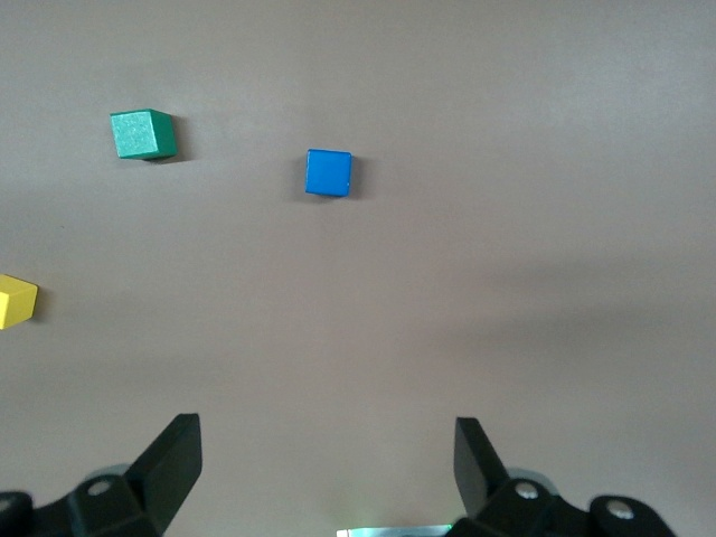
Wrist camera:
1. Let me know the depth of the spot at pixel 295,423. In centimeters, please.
~61.5 centimeters
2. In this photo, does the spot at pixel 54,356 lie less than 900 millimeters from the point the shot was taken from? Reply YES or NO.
YES
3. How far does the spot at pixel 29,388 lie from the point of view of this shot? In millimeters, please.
~611 millimeters
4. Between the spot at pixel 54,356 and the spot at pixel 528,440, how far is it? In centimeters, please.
~67.9 centimeters
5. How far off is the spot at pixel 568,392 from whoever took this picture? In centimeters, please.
~59.8 centimeters
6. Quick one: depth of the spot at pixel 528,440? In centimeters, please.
~61.5 centimeters
